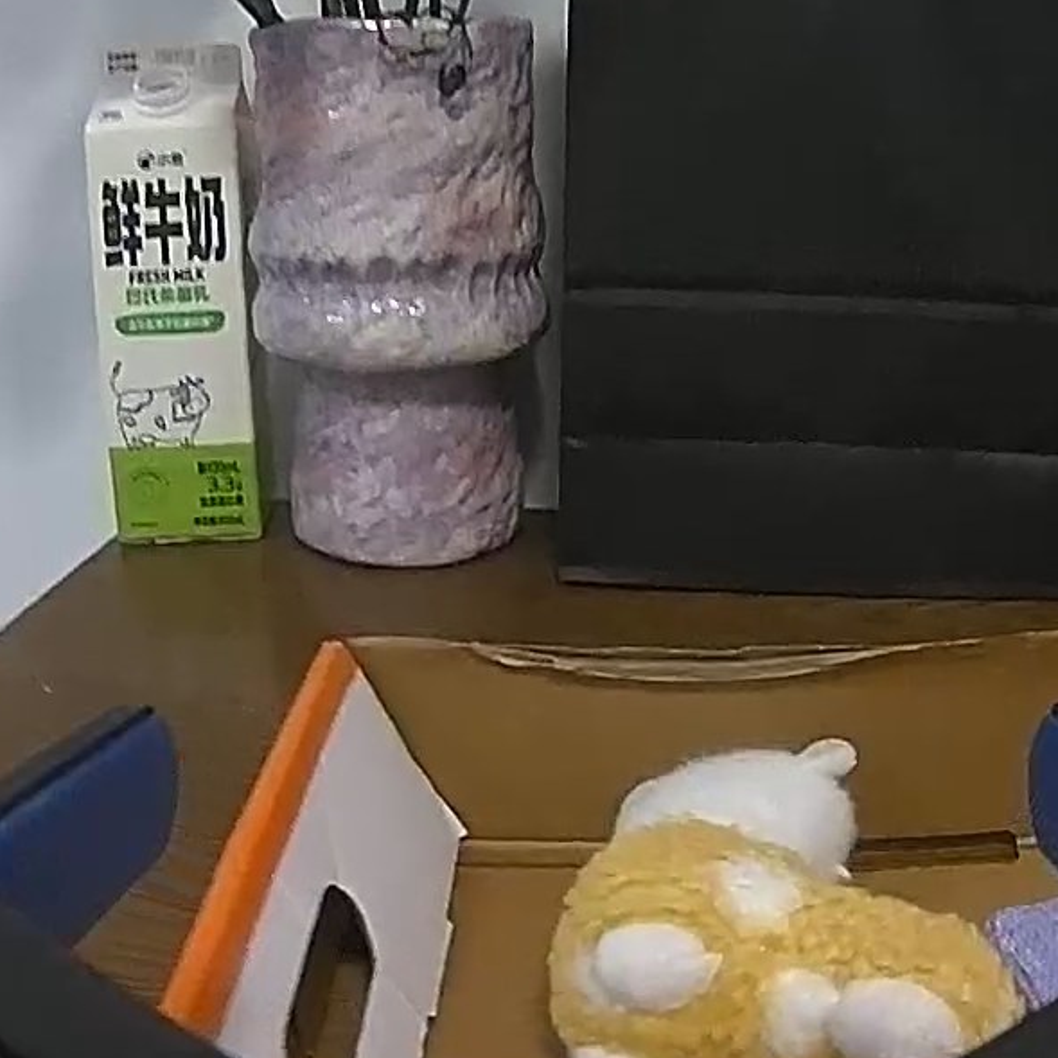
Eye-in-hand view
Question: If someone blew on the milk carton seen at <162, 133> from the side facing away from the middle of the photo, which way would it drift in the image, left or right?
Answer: right

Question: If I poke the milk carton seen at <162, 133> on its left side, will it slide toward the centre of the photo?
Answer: yes

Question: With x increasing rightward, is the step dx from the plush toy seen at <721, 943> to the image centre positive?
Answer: no

